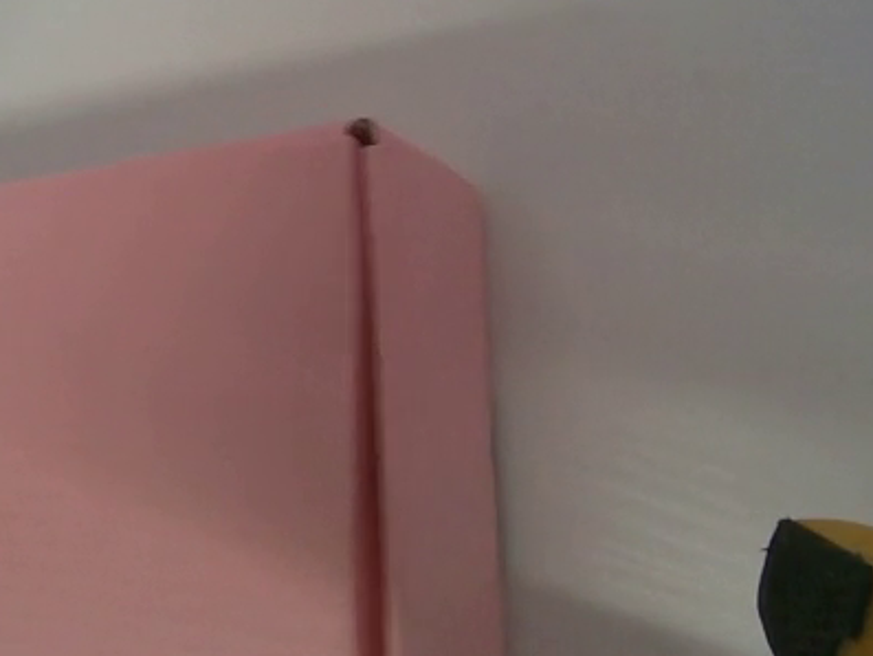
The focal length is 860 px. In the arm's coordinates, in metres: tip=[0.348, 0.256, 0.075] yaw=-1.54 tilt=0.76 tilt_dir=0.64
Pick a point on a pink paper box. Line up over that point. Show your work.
Pink paper box: pixel (155, 408)
Spot straight below the gripper: (415, 540)
Gap right in the picture ≈ -0.038 m
Gap up in the picture ≈ 0.016 m
Picture right, in the arm's axes = (cos(yaw), sin(yaw)) = (cos(-1.54), sin(-1.54)) = (0.031, -1.000)
Picture up, in the arm's axes = (-sin(yaw), cos(yaw)) = (1.000, 0.031)
Move = gap right × picture right + gap up × picture up = -0.038 × (0.031, -1.000) + 0.016 × (1.000, 0.031) = (0.015, 0.038) m
Goal = tip + move = (0.348, 0.256) + (0.015, 0.038) = (0.363, 0.294) m
Length of the move = √(0.015² + 0.038²) = 0.041 m
Already lined up (within 0.02 m)? 0.041 ≥ 0.02, so no
